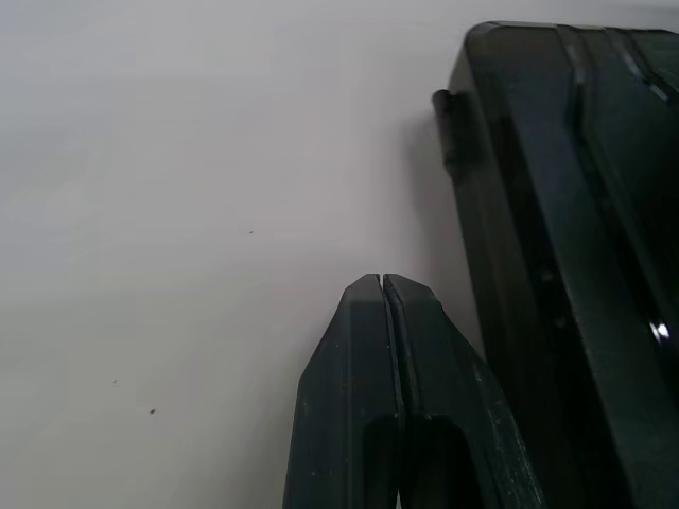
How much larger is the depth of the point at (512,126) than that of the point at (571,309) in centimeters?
about 2.1 cm
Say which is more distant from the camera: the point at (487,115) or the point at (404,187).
the point at (404,187)
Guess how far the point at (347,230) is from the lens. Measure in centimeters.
about 11.4 cm
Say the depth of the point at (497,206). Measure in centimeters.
about 9.2 cm
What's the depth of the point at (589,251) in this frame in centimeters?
about 7.8 cm
